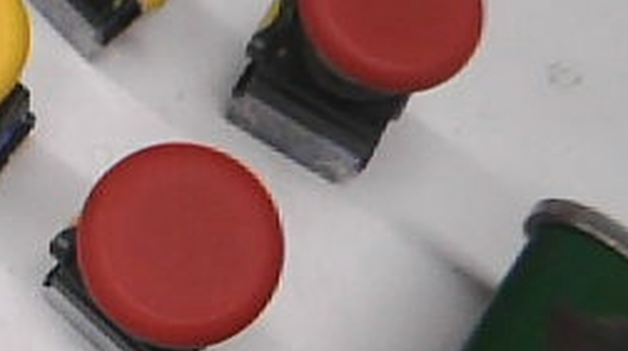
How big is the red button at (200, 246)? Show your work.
Actual span ~ 3.8 cm
Endpoints: (78, 246), (282, 246)
Span in the image = 282 - 78 = 204 px
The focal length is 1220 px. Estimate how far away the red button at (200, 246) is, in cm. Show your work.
Depth = focal length * actual span / span in the image = 1220 * 3.8 / 204 = 22.7 cm
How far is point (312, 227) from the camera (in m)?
0.306
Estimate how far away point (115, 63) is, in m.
0.312
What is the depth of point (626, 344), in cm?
10.3
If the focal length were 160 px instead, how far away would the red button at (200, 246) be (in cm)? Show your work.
Depth = focal length * actual span / span in the image = 160 * 3.8 / 204 = 3.0 cm
